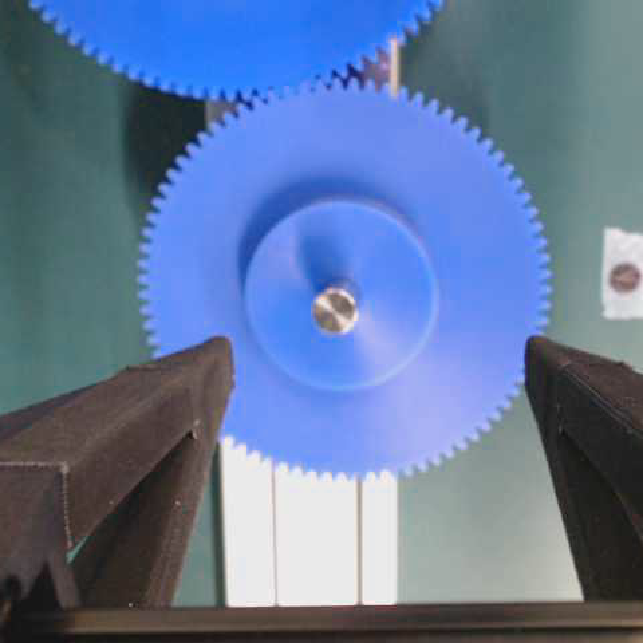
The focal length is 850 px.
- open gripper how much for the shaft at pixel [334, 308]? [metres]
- Around 0.013 m.
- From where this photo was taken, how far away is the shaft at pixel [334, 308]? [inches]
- Around 9.3 in.
